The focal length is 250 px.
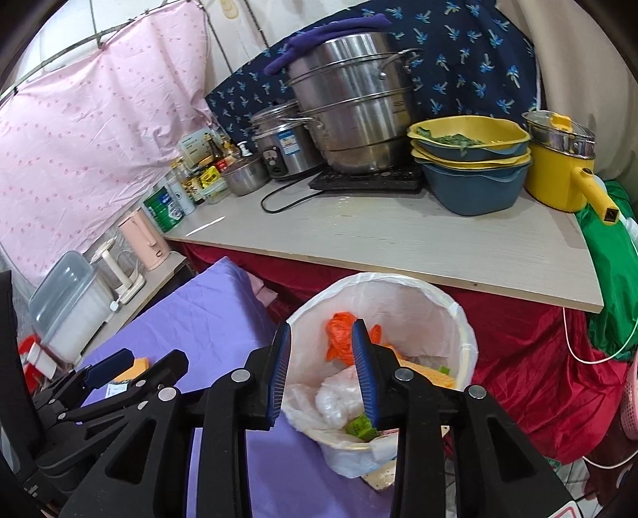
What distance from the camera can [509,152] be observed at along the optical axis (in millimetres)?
251

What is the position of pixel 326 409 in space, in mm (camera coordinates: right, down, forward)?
(6, 170, 262)

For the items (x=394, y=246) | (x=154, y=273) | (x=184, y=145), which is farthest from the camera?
(x=184, y=145)

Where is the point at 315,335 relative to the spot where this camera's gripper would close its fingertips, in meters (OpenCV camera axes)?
(-0.010, 0.068, 0.244)

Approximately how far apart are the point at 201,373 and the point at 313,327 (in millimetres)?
208

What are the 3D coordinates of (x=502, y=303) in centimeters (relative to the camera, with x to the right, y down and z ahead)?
(34.0, 6.6, 36.9)

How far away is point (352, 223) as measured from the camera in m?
0.467

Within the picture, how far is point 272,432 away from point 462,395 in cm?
26.9

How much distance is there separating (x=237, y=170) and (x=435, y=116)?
2.337 ft

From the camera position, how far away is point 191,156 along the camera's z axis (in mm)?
1050

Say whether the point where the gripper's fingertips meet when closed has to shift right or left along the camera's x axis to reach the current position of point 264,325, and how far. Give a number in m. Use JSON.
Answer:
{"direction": "left", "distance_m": 0.115}

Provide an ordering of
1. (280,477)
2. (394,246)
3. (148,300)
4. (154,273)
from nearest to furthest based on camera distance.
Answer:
(280,477), (394,246), (148,300), (154,273)

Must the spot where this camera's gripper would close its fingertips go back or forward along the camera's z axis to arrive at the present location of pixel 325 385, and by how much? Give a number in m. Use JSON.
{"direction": "forward", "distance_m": 0.168}

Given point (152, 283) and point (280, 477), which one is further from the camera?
point (152, 283)

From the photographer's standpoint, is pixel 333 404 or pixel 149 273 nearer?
pixel 333 404

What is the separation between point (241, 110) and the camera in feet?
3.217

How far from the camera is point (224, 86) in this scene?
88.2 centimetres

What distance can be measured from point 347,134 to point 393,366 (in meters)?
0.478

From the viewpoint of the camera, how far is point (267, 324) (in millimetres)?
523

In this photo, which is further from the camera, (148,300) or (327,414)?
(148,300)

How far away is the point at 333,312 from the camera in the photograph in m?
0.380

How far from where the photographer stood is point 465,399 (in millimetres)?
63

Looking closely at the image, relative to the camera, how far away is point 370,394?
0.075 meters

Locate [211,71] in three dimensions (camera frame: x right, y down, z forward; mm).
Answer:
(-594, -1069, 928)

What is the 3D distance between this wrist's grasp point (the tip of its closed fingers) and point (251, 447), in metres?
0.235

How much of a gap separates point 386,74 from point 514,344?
63.7cm

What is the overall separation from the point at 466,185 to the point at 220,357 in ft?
1.580
